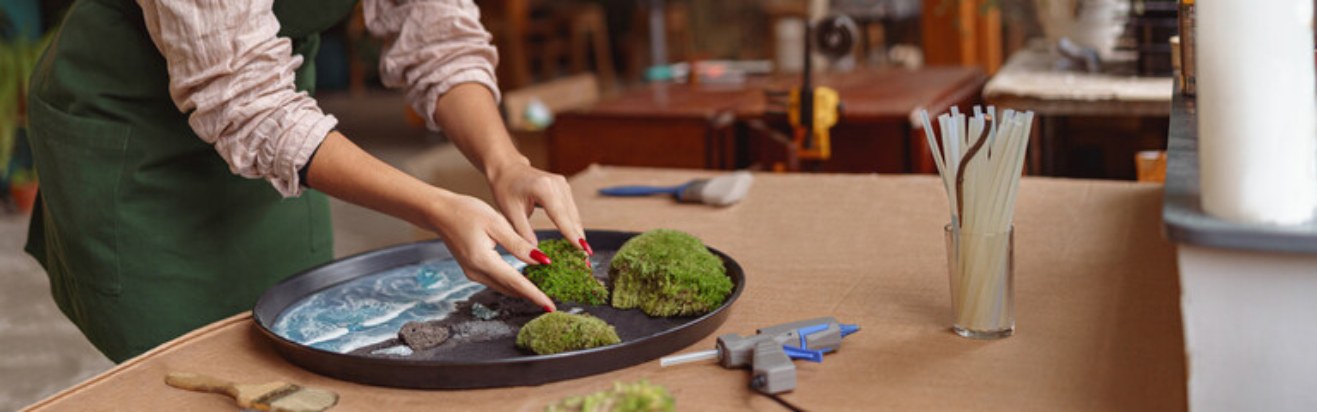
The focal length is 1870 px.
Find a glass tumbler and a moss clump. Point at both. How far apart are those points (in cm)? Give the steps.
Glass tumbler: at (981, 282), depth ≈ 193.6 cm
Moss clump: at (668, 275), depth ≈ 201.5 cm
Gap in the image plane ≈ 32.2 cm
Depth gap = 201.5 − 193.6 = 7.9 cm
Total distance = √(gap in the image plane² + depth gap²) = √(32.2² + 7.9²) = 33.2 cm
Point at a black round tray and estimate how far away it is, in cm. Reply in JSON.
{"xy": [469, 368], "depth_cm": 184.1}
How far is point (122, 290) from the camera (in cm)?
258.4
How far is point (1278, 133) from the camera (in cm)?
163.2
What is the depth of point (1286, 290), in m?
1.633
